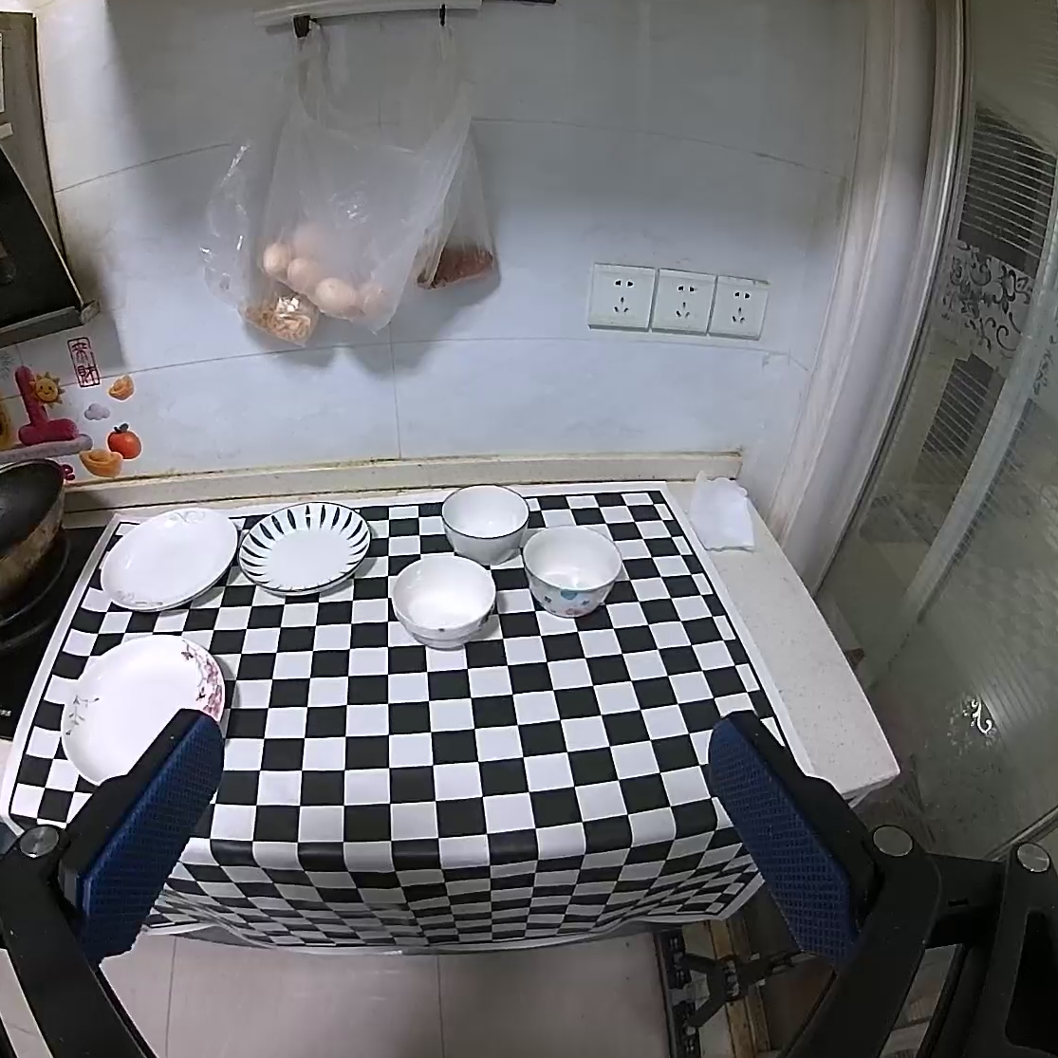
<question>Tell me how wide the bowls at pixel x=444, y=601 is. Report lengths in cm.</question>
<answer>11.3</answer>
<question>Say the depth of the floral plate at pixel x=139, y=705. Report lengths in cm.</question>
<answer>56.3</answer>
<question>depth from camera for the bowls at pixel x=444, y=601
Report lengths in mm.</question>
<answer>649</answer>
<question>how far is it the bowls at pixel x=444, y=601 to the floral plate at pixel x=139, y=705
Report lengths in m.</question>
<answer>0.372</answer>
